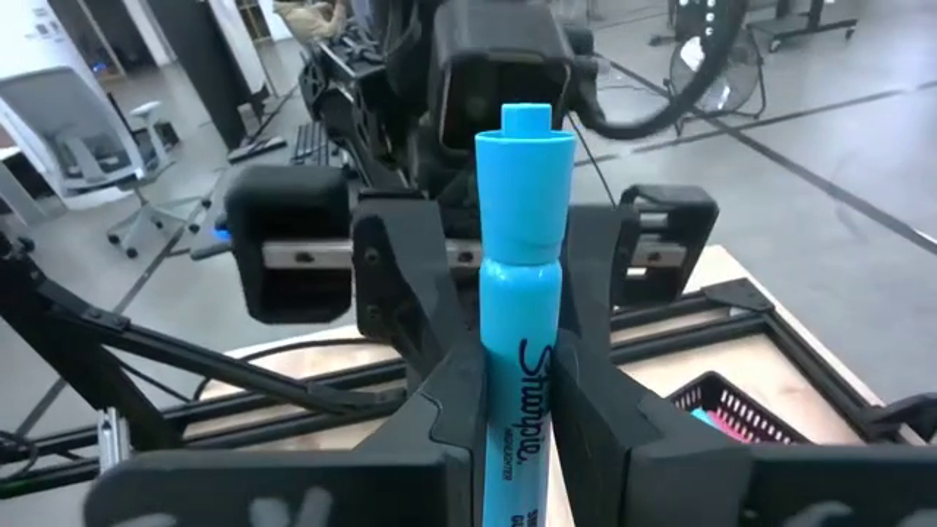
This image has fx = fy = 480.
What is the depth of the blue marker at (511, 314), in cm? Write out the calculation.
Real span: about 1.5 cm
Edge pixels: (479, 314), (558, 314)
Span in pixels = 558 - 479 = 79 px
Depth = focal length * real span / span in pixels = 480 * 1.5 / 79 = 9.1 cm
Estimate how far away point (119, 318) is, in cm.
44.7
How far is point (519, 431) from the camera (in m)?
0.10
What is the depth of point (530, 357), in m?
0.09
